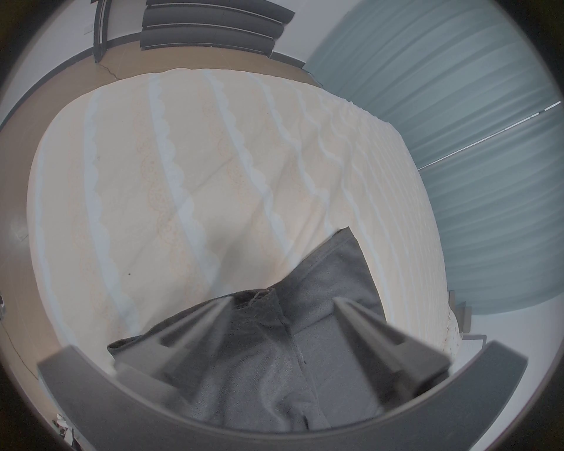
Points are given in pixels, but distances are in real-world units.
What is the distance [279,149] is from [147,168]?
0.487ft

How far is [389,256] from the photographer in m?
0.263

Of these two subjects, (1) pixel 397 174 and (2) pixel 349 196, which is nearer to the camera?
(2) pixel 349 196

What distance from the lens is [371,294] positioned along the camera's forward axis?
0.642 feet

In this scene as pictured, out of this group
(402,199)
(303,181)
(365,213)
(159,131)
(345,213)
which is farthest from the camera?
(402,199)

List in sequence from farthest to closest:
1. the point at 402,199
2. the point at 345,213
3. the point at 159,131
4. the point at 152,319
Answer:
the point at 402,199 > the point at 345,213 > the point at 159,131 > the point at 152,319

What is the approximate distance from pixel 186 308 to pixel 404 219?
0.500 m

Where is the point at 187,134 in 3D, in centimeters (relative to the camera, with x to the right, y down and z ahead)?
(-9.6, -9.3, 12.7)

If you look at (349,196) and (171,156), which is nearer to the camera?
(171,156)

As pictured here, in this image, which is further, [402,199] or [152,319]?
[402,199]

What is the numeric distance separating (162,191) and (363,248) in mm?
262

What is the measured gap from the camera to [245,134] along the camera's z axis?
0.163 meters

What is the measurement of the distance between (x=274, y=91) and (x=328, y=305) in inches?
12.78

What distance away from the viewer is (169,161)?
115mm

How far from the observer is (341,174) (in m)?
0.233

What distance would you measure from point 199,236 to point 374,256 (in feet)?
0.847

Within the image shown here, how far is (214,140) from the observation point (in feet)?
0.465

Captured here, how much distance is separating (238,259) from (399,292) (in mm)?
345

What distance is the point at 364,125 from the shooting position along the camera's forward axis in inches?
15.31

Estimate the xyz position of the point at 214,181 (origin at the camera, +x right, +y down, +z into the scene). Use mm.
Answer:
(-62, -43, 135)

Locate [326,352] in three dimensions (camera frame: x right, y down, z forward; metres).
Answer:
(0.053, 0.148, 0.144)

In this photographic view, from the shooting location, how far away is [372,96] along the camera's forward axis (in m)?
1.004

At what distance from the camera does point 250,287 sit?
0.422ft
